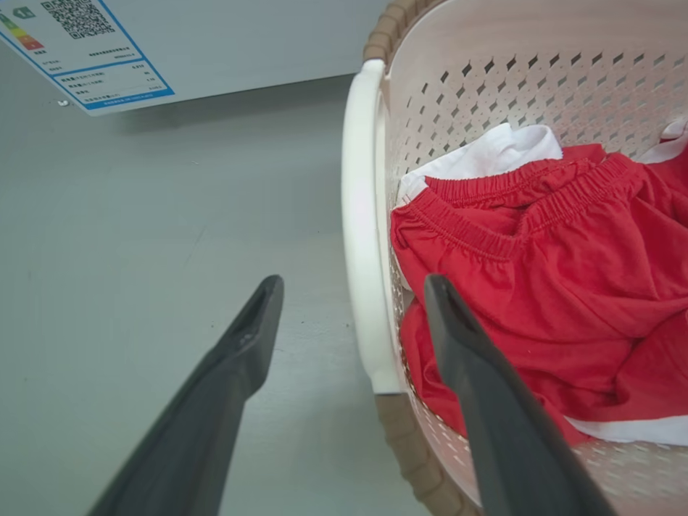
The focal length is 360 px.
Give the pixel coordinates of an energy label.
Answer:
(70, 40)

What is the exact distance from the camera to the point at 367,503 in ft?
0.694

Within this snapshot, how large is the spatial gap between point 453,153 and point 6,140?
0.413 meters

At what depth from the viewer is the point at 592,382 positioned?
189 mm

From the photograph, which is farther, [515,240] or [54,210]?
[54,210]

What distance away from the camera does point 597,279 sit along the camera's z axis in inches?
7.45

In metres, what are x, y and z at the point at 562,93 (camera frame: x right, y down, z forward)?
(0.137, -0.103, 0.217)

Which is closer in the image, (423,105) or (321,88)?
(423,105)

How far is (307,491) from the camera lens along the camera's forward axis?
0.222 meters

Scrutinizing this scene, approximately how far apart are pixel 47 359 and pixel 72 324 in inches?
1.24

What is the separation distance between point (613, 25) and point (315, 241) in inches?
8.85

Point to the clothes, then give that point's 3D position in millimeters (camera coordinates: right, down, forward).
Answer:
(578, 272), at (131, 8, 191)

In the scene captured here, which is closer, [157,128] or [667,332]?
[667,332]

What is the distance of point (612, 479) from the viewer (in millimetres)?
150

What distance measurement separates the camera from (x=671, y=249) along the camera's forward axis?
0.186 meters

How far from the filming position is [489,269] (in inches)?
7.65

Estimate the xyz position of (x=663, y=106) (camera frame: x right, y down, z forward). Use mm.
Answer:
(205, -97, 215)

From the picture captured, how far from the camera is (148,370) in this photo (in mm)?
261

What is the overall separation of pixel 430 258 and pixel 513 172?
0.086 metres
